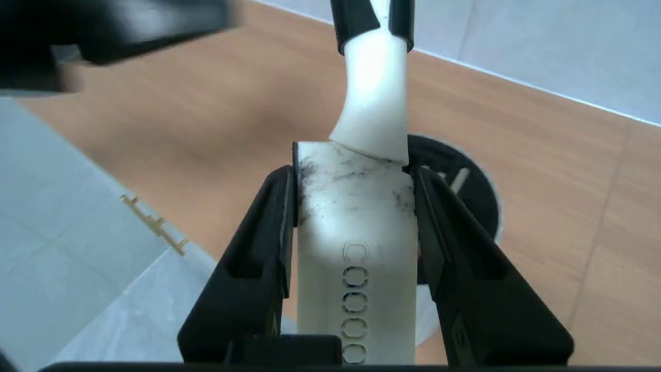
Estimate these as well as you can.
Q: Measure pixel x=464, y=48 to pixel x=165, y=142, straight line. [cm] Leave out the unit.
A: 61
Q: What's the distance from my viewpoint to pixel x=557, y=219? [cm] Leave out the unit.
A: 49
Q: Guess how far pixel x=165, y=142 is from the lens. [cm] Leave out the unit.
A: 66
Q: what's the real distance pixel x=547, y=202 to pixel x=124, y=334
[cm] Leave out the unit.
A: 144
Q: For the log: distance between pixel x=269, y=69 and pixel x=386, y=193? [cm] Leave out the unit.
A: 75
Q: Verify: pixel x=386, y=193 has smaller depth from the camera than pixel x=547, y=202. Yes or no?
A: Yes.
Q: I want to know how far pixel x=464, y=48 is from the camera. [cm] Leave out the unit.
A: 65
